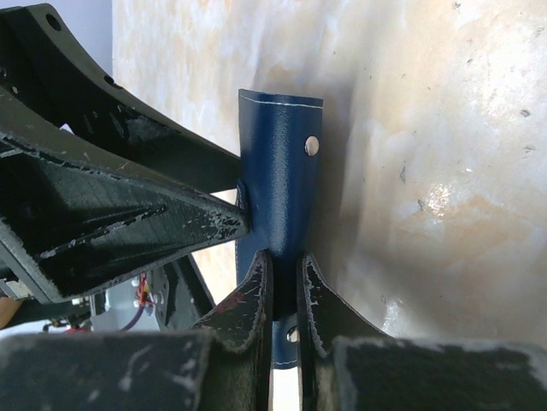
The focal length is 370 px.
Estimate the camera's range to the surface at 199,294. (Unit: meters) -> 0.332 metres
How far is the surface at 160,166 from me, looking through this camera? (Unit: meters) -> 0.189 metres
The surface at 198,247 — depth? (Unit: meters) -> 0.160 metres
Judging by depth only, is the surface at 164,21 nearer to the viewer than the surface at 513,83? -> no
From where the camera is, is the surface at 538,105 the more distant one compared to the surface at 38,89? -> no
